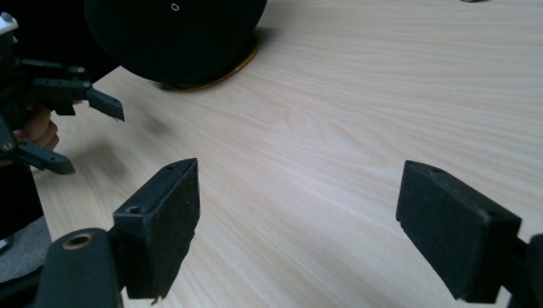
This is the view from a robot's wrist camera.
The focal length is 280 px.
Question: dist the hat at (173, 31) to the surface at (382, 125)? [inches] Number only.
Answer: 10.5

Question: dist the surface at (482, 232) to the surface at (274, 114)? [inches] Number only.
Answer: 9.7

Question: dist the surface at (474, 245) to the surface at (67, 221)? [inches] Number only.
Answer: 14.1

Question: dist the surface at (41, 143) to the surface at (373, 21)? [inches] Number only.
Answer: 16.5

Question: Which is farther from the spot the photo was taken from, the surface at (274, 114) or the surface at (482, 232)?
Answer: surface at (274, 114)

